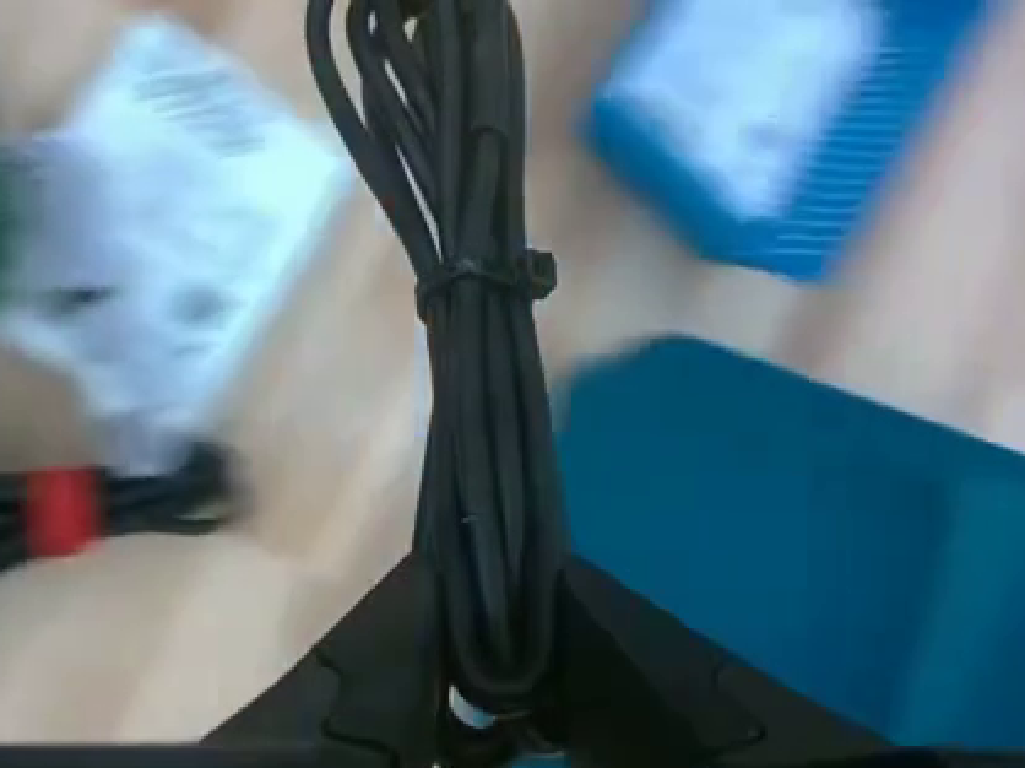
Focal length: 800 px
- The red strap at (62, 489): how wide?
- Around 20 millimeters.
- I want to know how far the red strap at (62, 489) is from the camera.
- Around 245 millimeters.
